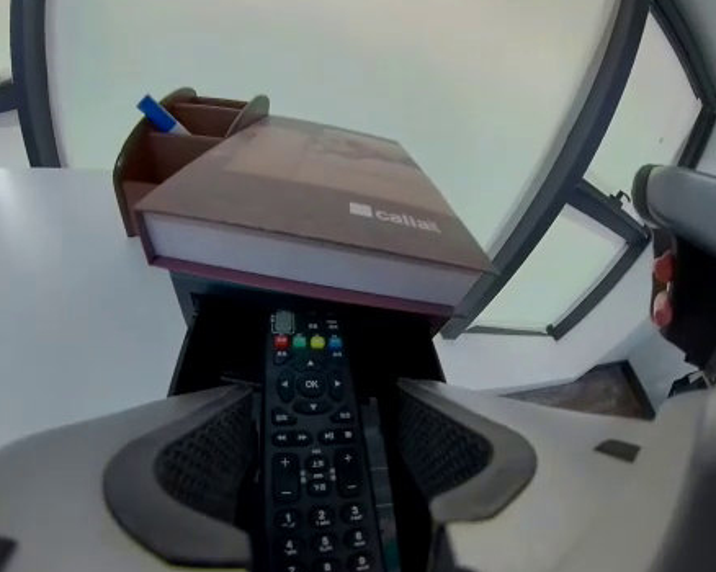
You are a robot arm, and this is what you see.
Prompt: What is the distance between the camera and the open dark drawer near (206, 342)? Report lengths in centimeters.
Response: 11.0 cm from the camera.

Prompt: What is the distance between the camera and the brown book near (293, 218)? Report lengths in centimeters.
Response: 9.6 cm from the camera.

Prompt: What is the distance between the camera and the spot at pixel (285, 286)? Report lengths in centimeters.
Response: 10.4 cm from the camera.

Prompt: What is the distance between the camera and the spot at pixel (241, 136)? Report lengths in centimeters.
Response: 15.5 cm from the camera.

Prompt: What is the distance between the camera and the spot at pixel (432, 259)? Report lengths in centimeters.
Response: 10.2 cm from the camera.

